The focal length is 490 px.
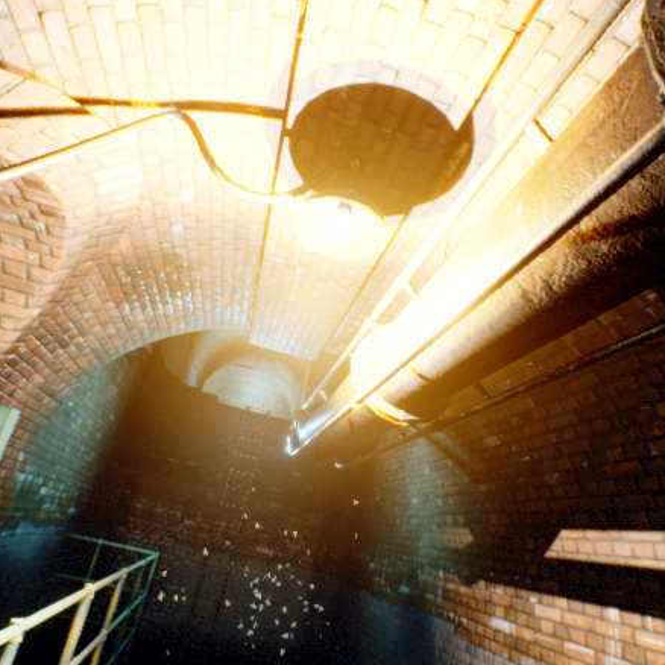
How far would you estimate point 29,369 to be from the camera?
390 cm

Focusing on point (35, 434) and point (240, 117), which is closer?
point (240, 117)

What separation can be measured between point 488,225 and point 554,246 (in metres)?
0.30

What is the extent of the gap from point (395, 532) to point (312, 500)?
9.26 ft

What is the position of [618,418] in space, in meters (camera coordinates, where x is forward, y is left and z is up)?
(2.91, -1.68, -0.51)

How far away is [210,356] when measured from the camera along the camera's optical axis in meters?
18.2

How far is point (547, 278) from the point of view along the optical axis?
1.38m

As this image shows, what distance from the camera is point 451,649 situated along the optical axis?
454 centimetres

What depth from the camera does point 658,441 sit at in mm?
2696

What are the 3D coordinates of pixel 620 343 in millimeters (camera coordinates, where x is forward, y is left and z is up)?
(1526, -876, -40)

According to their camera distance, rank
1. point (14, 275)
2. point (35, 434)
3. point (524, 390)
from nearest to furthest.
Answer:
point (524, 390) < point (14, 275) < point (35, 434)

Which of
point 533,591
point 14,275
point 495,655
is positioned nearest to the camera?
point 14,275

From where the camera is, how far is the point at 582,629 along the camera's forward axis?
3114 millimetres

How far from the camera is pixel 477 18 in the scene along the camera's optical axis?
1943 millimetres

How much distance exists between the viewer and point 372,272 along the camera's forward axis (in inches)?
153

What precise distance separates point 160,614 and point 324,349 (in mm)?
6054

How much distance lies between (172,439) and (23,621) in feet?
24.7

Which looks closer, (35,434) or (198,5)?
(198,5)

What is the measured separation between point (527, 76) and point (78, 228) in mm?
2479

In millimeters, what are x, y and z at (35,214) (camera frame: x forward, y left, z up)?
(2744, 1696, 664)

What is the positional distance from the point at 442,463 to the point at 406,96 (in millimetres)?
3784

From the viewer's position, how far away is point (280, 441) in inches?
378

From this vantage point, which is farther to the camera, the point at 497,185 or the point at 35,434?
the point at 35,434
